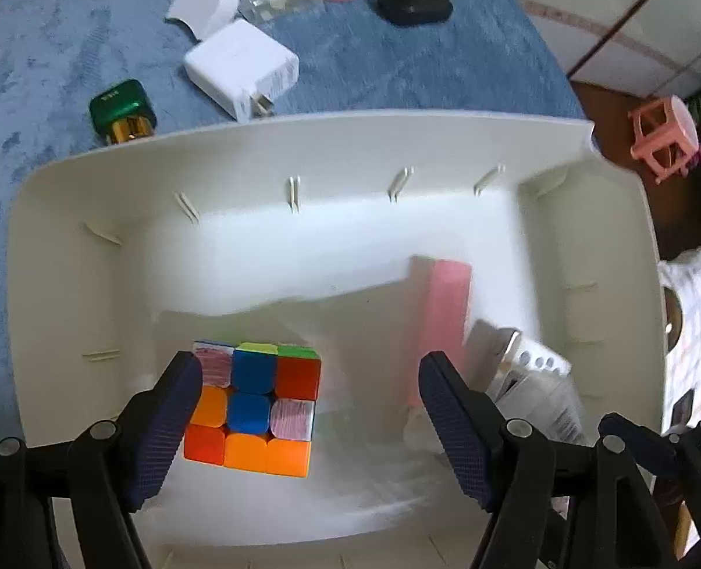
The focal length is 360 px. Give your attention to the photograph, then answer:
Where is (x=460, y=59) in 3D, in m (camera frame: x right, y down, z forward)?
(0.093, -0.175, 0.235)

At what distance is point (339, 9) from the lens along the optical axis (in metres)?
0.225

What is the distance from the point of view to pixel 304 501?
18.6cm

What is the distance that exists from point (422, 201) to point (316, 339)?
0.104 meters

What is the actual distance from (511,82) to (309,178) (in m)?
0.204

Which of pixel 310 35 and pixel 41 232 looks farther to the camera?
pixel 310 35

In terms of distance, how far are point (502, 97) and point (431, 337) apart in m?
0.196

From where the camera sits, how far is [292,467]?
0.137 m

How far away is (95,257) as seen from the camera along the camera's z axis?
0.533ft

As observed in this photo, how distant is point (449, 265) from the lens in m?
0.192

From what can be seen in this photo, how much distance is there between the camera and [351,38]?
222mm

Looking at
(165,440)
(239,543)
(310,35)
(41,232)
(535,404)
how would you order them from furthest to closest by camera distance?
(310,35) → (239,543) → (535,404) → (41,232) → (165,440)

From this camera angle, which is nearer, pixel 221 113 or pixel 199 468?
pixel 199 468

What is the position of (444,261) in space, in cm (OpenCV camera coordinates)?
(5.2, -1.2, 19.2)

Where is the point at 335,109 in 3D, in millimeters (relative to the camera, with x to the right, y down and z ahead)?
(-7, -113, 213)

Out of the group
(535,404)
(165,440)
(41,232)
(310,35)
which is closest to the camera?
(165,440)

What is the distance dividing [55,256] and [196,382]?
0.101m

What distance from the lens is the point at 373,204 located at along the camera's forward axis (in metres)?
0.208

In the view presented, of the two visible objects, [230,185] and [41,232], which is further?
[230,185]

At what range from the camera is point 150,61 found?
0.197m

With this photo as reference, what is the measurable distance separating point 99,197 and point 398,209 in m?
0.166

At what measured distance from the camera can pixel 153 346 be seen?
0.181 meters

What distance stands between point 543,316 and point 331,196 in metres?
0.163
